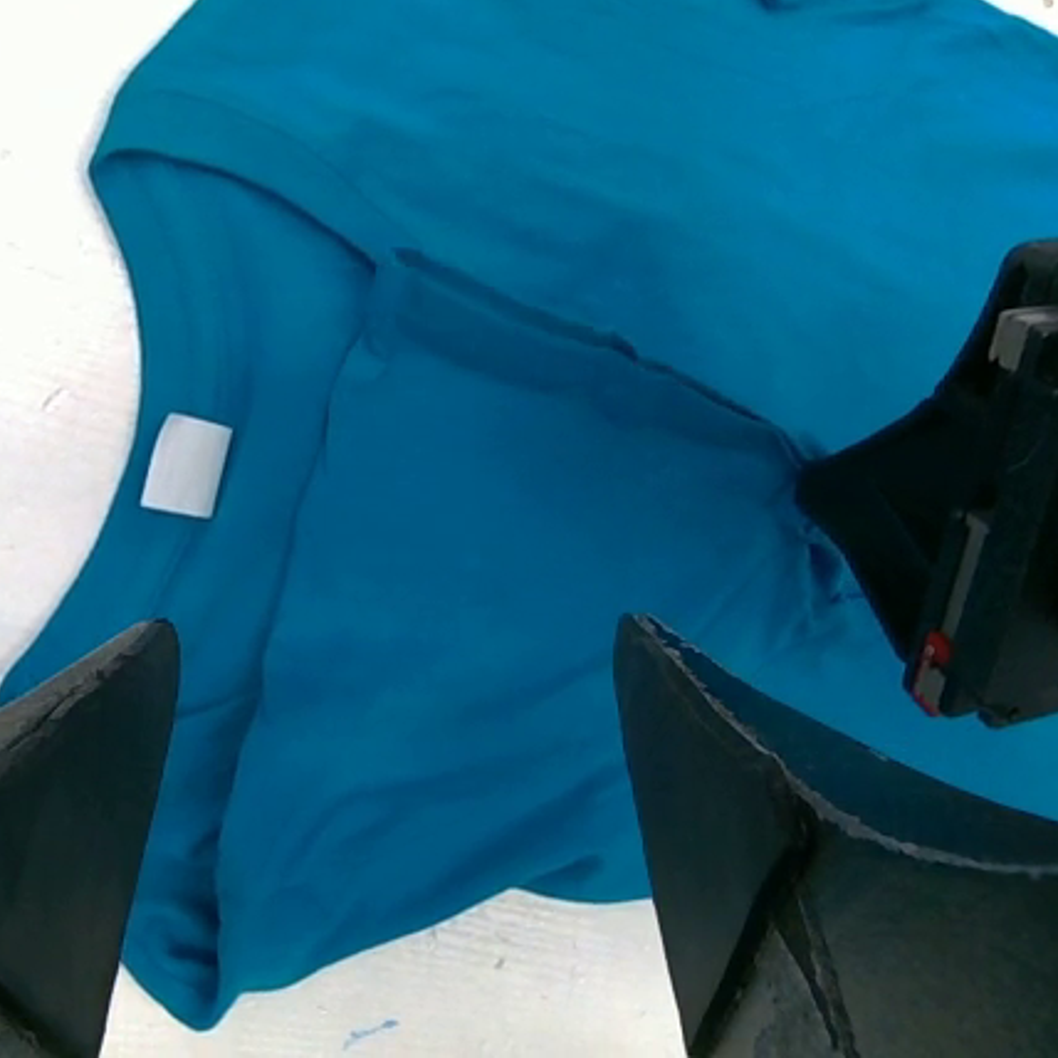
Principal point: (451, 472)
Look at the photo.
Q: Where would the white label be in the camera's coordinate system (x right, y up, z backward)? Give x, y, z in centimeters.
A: [-7.0, 0.7, -26.0]
